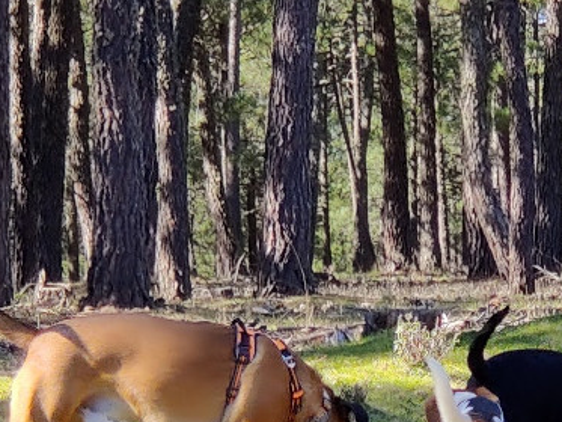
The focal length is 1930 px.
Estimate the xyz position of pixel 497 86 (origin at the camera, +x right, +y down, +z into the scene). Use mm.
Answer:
(4089, -2343, 36281)

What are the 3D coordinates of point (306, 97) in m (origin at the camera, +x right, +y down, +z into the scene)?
(0.30, -1.25, 21.45)

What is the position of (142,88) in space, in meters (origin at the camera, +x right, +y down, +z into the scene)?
(-1.38, -1.24, 20.06)

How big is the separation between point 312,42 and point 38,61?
325 cm

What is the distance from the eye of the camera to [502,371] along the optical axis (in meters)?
8.55

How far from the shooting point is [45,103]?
2345 cm

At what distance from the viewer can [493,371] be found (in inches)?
336

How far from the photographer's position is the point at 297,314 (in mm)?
20064

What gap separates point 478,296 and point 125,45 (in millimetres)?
5277

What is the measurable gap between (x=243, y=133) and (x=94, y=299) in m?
27.0

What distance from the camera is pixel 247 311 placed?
20.3 m

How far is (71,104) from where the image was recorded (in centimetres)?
3080

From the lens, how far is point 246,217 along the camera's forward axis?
4614 cm

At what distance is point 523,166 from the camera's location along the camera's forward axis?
23518mm

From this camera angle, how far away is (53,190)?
24630 millimetres
